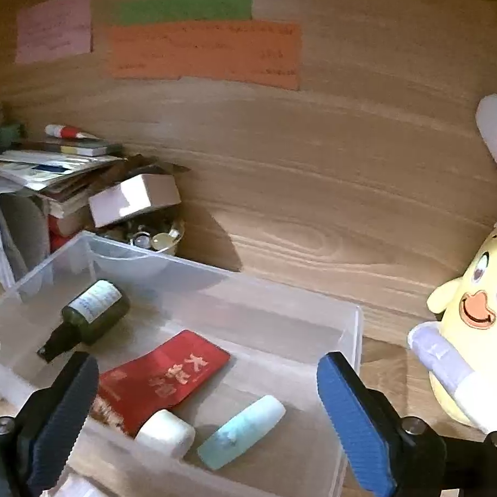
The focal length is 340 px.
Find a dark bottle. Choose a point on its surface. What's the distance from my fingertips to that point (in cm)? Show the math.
Where the fingertips would meet: pixel (208, 363), depth ≈ 12.9 cm
Dark bottle: pixel (89, 316), depth ≈ 26.9 cm
Ahead = object depth − fingertip depth = 26.9 − 12.9 = 14.0 cm
Right of the fingertips ≈ -9.8 cm
Down from the fingertips ≈ 0.2 cm
Straight-line distance = √(ahead² + right² + down²) = √(14.0² + (-9.8)² + 0.2²) = 17.1 cm
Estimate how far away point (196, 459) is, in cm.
21.0
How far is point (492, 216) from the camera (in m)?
0.24
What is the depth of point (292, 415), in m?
0.24
